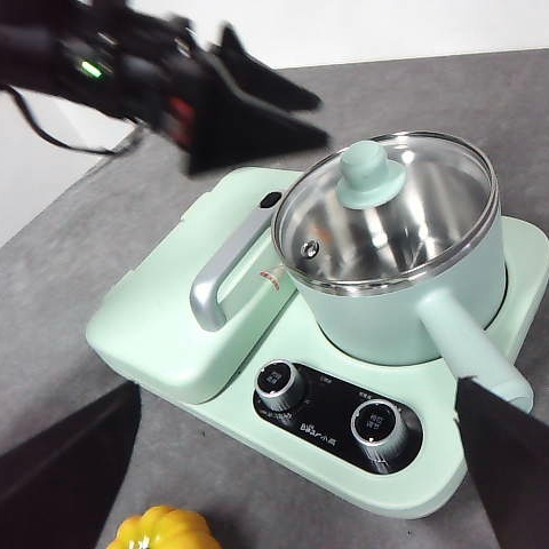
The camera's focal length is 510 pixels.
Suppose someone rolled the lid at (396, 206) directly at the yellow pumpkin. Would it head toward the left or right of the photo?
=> Left.
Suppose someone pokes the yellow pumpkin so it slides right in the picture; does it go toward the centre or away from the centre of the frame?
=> Toward the centre.
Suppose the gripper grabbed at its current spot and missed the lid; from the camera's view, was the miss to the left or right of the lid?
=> Left.
